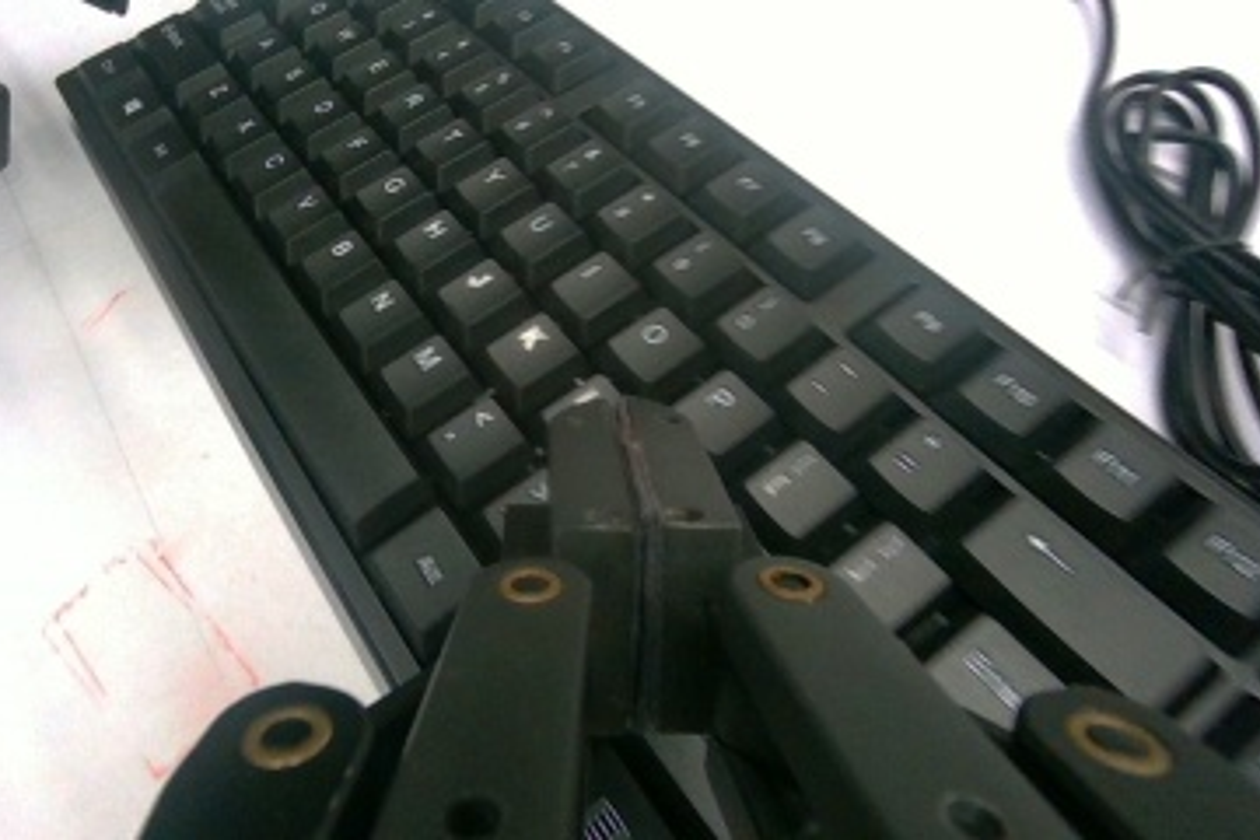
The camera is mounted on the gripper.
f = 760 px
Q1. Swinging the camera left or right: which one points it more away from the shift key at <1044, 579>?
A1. left

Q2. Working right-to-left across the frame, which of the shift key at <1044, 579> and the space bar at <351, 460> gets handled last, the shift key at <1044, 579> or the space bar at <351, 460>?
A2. the space bar

